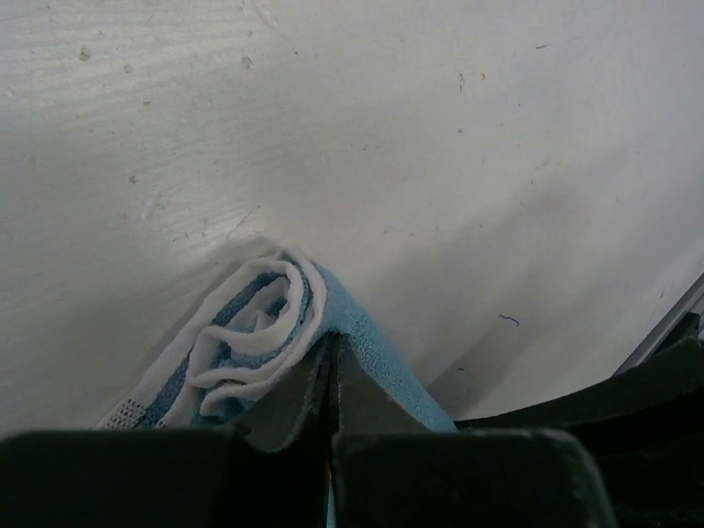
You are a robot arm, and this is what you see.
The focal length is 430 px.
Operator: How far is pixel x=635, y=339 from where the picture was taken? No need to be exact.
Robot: ~389 mm
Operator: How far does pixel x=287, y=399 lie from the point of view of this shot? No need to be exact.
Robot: ~88 mm
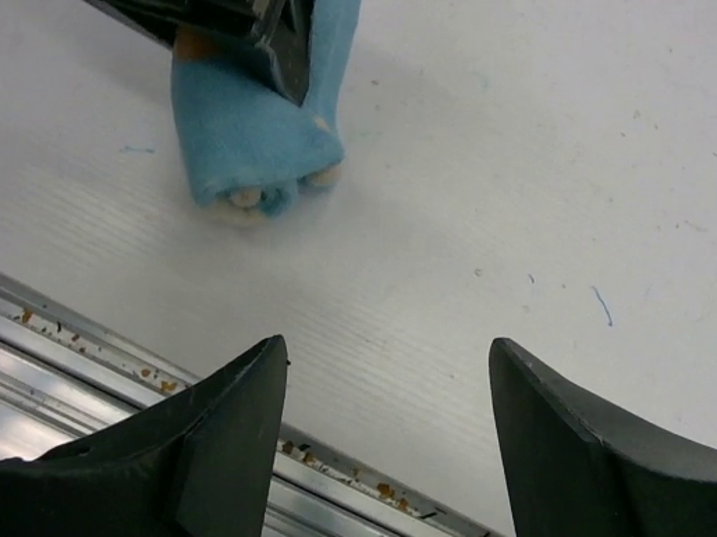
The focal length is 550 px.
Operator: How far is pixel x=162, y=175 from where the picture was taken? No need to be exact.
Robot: ~279 mm
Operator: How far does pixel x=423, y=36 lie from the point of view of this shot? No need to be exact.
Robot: ~331 mm
